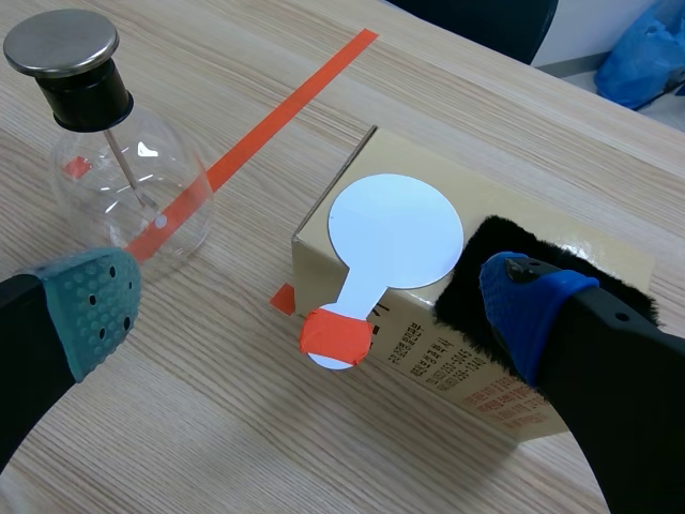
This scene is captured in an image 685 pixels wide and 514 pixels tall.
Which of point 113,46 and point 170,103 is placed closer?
point 113,46

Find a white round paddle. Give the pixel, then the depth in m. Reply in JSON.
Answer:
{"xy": [394, 232], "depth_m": 0.216}

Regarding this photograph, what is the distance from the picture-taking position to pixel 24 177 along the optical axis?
1.145 ft

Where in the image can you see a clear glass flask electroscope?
(124,171)

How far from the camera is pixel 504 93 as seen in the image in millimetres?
445

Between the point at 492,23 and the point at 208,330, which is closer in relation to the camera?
the point at 208,330

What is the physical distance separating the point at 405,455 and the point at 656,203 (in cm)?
32.6

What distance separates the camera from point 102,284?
9.3 centimetres

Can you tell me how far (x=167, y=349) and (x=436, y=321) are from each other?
0.626 ft

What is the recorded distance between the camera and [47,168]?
0.354 meters

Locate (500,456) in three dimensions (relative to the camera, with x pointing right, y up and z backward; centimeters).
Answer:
(9.8, -13.1, -26.8)

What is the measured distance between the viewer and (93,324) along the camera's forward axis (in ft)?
0.299

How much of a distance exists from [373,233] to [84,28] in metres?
0.177

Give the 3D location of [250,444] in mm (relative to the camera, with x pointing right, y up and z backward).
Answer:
(-62, -120, -262)

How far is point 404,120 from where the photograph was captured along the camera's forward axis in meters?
0.413

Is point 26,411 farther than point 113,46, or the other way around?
point 113,46

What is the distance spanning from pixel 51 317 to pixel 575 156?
440mm

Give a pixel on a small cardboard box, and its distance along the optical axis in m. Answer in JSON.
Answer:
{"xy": [428, 341], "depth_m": 0.222}

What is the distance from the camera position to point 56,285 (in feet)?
0.265

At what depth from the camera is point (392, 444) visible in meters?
0.268
